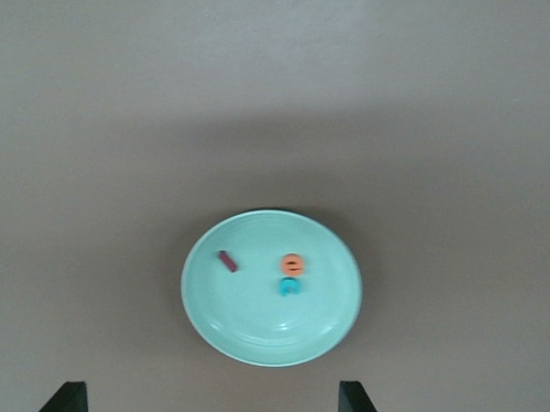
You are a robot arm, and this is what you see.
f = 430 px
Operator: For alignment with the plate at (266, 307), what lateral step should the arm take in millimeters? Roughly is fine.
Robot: right 39 millimeters
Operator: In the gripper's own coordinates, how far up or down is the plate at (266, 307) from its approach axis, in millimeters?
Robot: down 60 millimeters
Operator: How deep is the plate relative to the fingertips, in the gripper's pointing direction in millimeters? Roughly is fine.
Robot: ~335 millimeters
